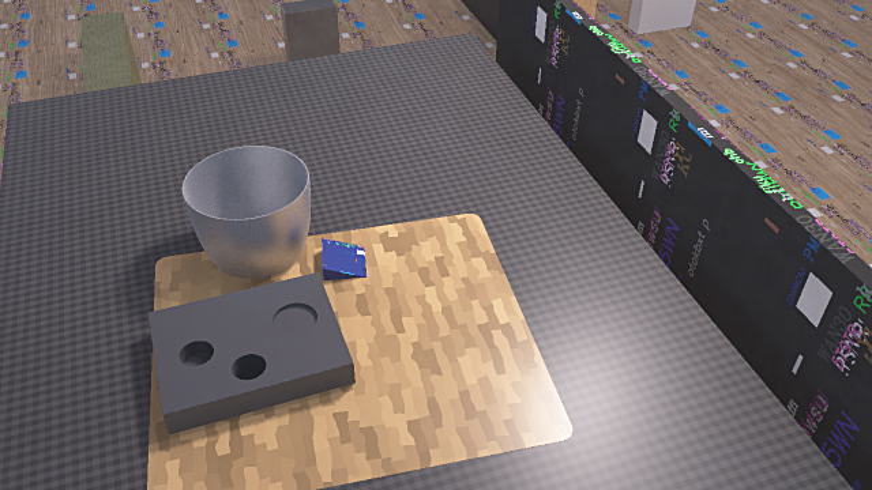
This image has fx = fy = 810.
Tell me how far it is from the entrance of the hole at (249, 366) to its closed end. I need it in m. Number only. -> 0.026
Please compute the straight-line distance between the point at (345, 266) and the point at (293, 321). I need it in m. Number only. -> 0.109
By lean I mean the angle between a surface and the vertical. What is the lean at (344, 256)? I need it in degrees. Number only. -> 69
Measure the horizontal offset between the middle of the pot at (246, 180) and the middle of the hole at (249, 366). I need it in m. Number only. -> 0.204
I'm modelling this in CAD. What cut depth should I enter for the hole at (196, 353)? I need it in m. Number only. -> 0.017
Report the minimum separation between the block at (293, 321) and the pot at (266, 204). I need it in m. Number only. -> 0.034
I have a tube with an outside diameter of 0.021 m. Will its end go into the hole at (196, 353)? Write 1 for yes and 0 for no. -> 1
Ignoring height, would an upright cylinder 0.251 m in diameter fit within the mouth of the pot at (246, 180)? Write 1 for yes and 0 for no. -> 0
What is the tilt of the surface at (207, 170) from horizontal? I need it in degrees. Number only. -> 88
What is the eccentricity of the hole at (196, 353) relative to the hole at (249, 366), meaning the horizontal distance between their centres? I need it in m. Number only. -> 0.055
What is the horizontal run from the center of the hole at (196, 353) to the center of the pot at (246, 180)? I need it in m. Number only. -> 0.187
